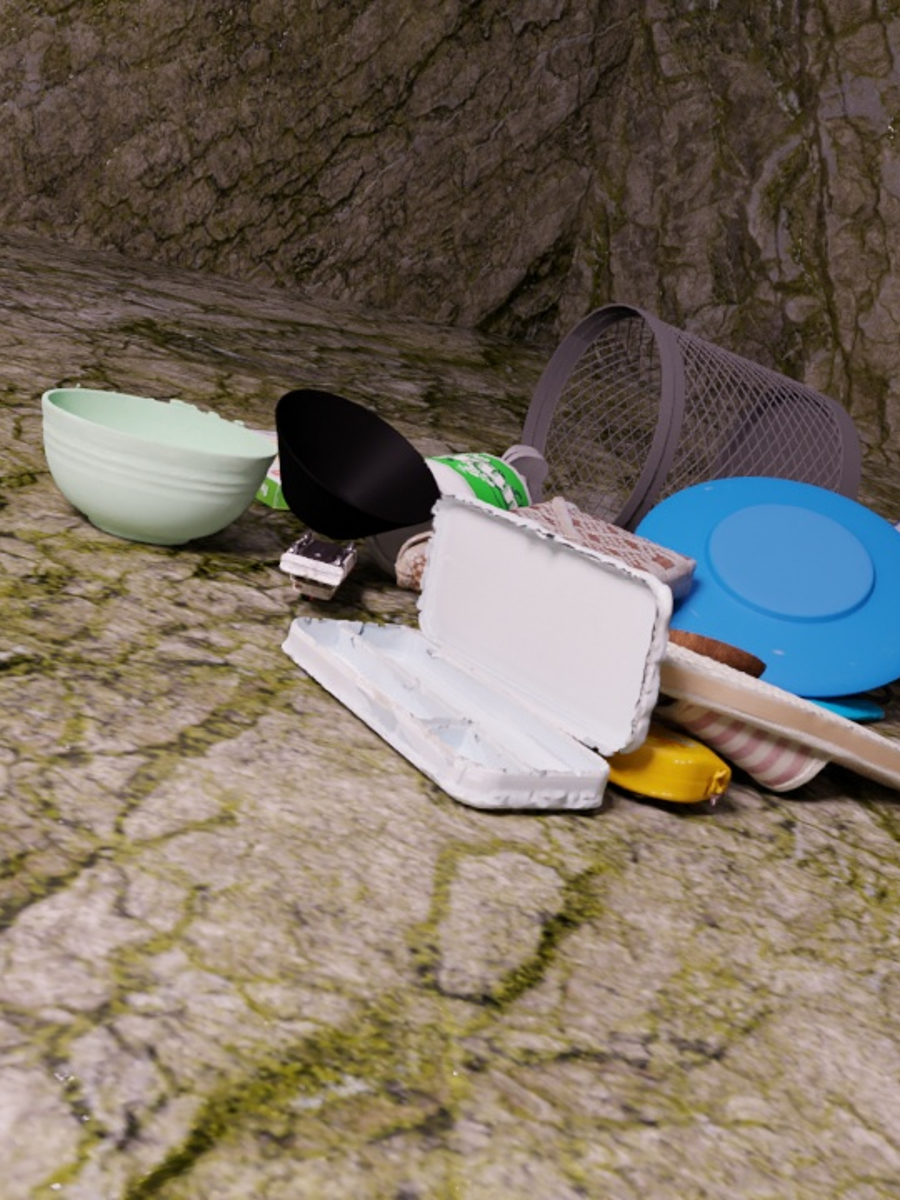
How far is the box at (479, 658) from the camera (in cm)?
77.9
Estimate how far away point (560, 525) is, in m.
0.977
